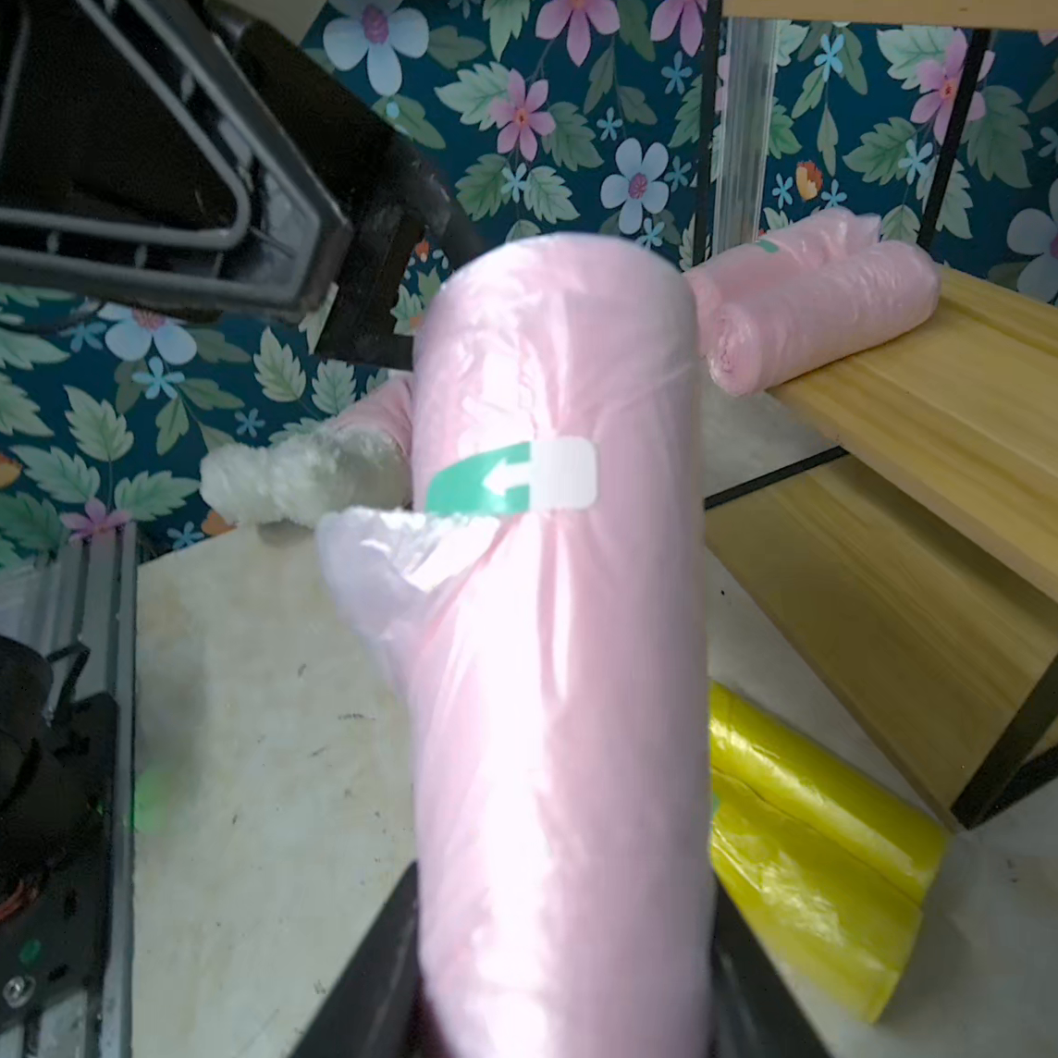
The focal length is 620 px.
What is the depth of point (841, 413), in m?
0.34
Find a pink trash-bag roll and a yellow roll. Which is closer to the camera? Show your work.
Pink trash-bag roll: at (522, 602), depth ≈ 7.2 cm
Yellow roll: at (775, 759), depth ≈ 34.1 cm
Comparison: 7.2 < 34.1
Closer: pink trash-bag roll
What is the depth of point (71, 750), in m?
0.44
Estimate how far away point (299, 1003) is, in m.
0.32
